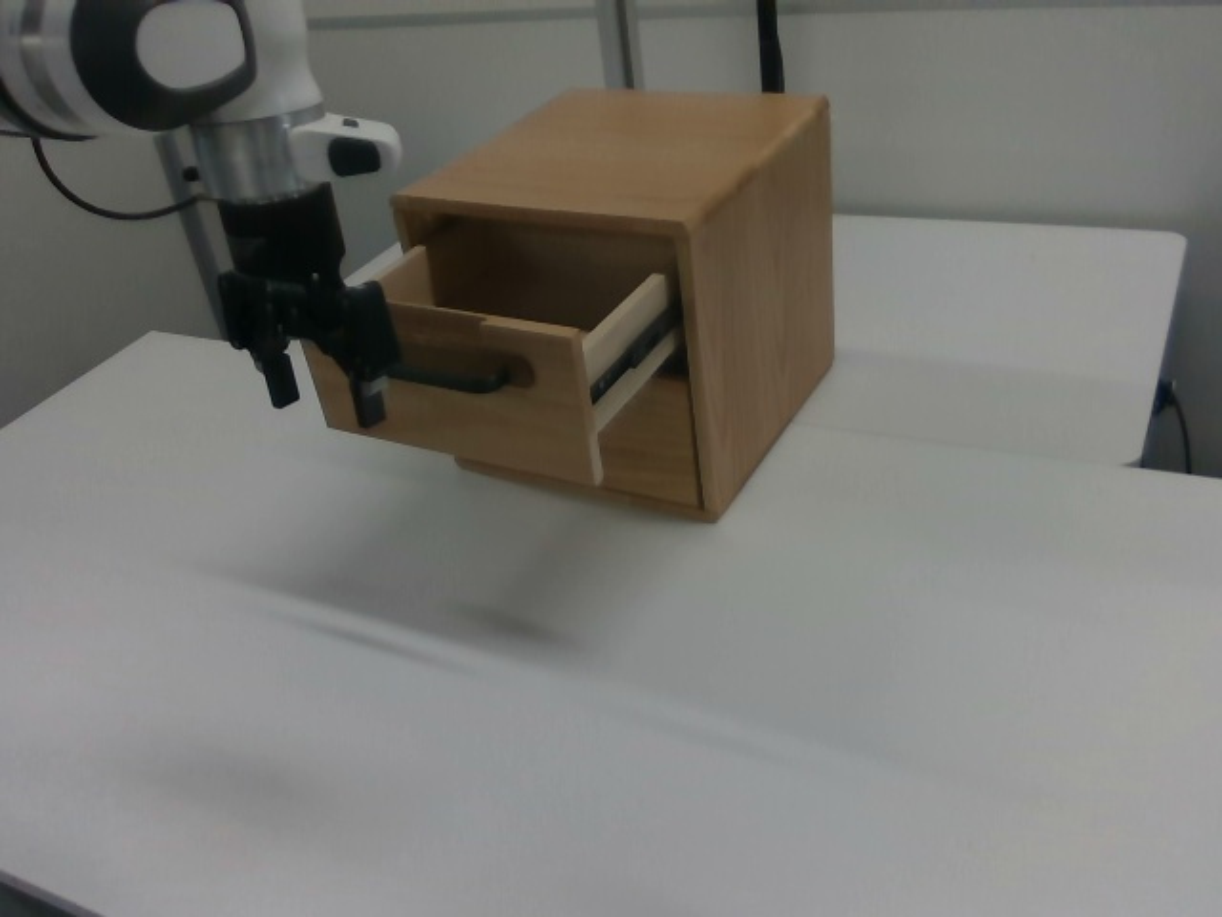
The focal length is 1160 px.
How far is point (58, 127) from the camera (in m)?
0.666
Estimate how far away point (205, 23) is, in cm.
64.1
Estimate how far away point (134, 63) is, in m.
0.616
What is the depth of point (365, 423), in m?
0.807
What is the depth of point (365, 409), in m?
0.803
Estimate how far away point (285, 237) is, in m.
0.747
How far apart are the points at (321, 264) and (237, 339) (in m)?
0.121
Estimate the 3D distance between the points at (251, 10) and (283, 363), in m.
0.262
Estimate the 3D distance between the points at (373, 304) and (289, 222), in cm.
7.4
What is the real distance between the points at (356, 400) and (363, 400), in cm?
0.5
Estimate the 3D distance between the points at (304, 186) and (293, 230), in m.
0.030
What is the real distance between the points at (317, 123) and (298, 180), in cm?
3.8
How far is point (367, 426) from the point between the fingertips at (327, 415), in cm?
5.0
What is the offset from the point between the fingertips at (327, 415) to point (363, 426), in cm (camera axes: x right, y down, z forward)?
3.4, 0.9, -3.7
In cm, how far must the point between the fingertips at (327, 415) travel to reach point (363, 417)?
5.2
